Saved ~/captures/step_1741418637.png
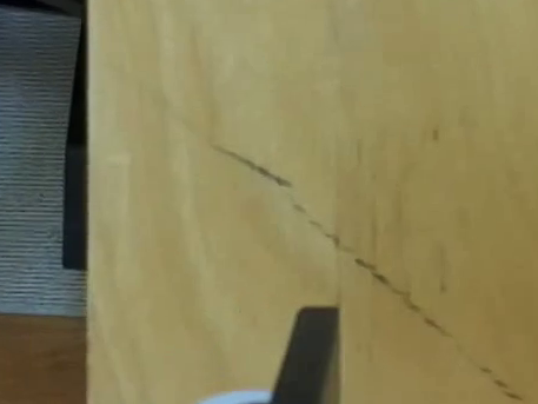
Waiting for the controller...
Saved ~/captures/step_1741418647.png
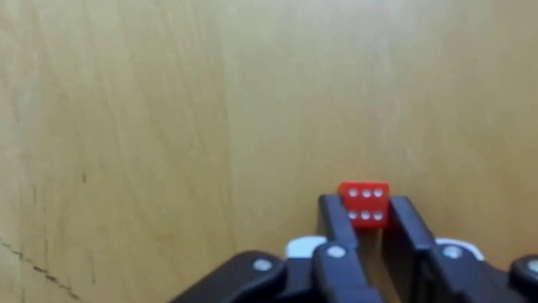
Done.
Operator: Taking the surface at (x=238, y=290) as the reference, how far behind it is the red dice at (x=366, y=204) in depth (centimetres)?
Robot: around 6.0 cm
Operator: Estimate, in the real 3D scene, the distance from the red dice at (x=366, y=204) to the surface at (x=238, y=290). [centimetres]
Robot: around 7.2 cm
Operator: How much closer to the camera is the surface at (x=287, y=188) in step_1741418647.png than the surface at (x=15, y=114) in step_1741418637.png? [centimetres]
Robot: 93.9 cm
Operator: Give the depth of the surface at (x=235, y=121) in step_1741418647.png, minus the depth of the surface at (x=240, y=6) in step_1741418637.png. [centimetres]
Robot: -3.3 cm
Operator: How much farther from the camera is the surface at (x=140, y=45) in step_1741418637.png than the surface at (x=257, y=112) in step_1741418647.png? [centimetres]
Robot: 4.1 cm
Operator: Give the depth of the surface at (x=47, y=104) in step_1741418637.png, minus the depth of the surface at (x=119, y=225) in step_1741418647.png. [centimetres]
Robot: 92.4 cm
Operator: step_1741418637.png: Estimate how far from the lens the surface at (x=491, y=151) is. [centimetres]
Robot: around 20.1 cm
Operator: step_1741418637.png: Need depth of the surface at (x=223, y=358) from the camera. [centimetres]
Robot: around 22.2 cm
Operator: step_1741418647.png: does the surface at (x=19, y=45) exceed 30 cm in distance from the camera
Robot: no
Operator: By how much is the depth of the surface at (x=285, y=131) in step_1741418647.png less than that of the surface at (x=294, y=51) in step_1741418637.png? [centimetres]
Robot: 3.1 cm
